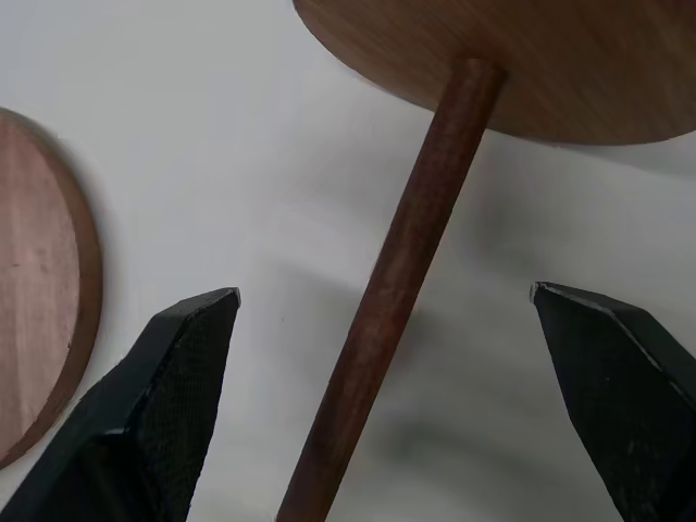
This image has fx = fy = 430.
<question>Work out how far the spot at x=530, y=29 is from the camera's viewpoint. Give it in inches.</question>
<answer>The spot at x=530, y=29 sits about 3.1 in away.</answer>
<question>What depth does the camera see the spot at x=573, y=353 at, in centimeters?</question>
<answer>It's about 8.3 cm away.</answer>
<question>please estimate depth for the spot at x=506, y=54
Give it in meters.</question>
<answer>Looks like 0.091 m.</answer>
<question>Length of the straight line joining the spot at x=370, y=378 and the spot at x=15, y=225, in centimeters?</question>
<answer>My estimate is 13.8 cm.</answer>
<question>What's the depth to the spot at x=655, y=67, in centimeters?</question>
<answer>Looks like 7.9 cm.</answer>
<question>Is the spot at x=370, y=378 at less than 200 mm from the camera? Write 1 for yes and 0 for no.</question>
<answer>1</answer>
